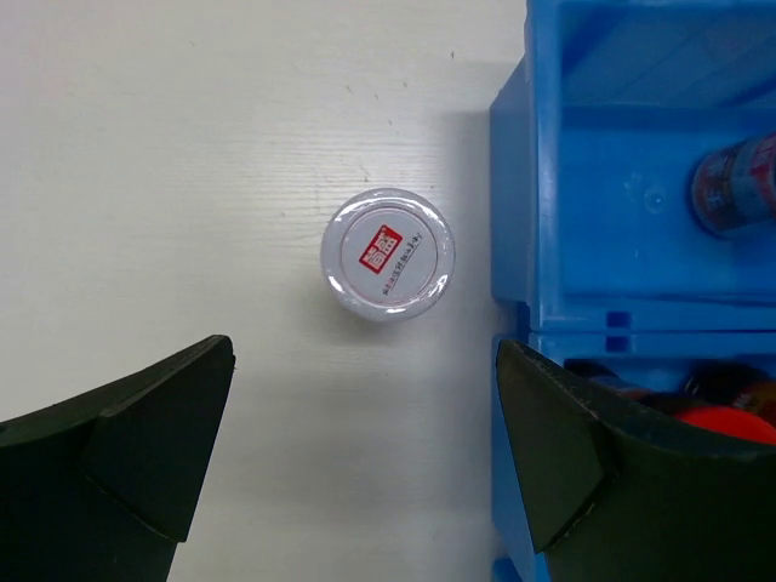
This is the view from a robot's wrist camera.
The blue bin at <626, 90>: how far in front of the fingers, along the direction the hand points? 19.7 centimeters.
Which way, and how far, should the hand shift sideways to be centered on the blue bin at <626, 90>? Right 15.4 centimeters.
